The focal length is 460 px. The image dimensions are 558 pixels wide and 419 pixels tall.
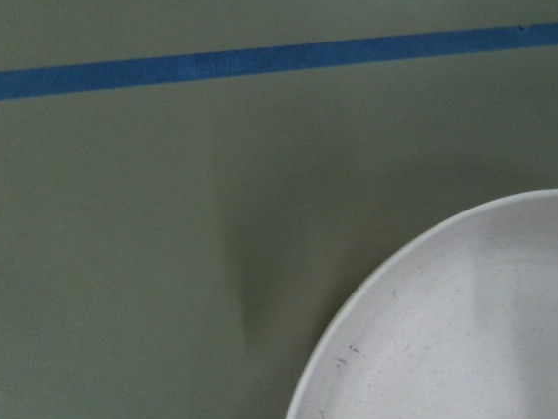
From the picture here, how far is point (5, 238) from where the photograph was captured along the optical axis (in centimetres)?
17.2

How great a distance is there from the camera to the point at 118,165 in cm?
17.6

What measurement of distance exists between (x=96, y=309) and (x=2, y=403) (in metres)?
0.049

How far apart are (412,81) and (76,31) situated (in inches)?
5.29

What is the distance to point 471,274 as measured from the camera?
0.184 meters

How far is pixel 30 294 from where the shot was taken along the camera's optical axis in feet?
0.572

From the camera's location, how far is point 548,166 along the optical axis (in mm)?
207

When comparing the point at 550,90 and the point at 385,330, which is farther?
the point at 550,90

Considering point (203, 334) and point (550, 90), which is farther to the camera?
point (550, 90)

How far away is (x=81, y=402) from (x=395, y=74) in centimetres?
18.3

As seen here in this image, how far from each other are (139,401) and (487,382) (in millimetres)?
142

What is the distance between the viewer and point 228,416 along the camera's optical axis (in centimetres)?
18.7

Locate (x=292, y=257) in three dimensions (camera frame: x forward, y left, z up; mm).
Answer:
(189, -6, -20)

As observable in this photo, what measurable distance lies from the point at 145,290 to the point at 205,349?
34 millimetres

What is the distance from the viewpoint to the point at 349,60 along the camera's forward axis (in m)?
0.189

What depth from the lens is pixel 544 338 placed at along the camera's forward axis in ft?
0.631

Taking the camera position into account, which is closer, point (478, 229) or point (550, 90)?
point (478, 229)

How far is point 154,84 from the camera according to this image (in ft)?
0.581

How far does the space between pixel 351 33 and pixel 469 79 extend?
5.6 cm

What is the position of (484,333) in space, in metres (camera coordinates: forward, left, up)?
(0.188, -0.085, -0.051)

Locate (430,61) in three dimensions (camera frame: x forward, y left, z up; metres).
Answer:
(0.195, -0.065, 0.063)
